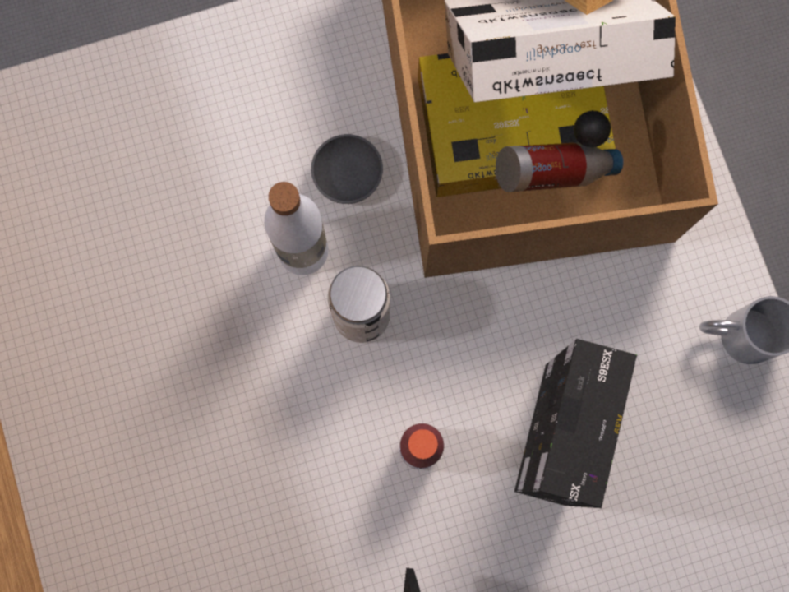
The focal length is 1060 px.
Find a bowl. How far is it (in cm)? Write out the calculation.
Location: (347, 168)
Edge pixels: (311, 168), (382, 168)
Size in the image = 382 - 311 = 71 px
Real size ≈ 8.4 cm
Distance from the camera = focal length · real size / size in the image = 1060 · 8.4 / 71 = 125.4 cm
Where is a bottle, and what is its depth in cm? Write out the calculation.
Location: (554, 166)
Edge pixels: (558, 144), (561, 188)
Size in the image = √((561 - 558)² + (188 - 144)²) = 44 px
Real size ≈ 4.7 cm
Distance from the camera = focal length · real size / size in the image = 1060 · 4.7 / 44 = 113.2 cm
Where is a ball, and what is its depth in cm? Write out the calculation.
Location: (592, 128)
Edge pixels: (584, 144), (600, 112)
Size in the image = √((600 - 584)² + (144 - 112)²) = 36 px
Real size ≈ 3.8 cm
Distance from the camera = focal length · real size / size in the image = 1060 · 3.8 / 36 = 111.9 cm
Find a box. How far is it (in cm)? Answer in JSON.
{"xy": [576, 425], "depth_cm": 100.9}
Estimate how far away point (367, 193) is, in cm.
125.2
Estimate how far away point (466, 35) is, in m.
1.07
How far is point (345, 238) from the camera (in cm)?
126.0
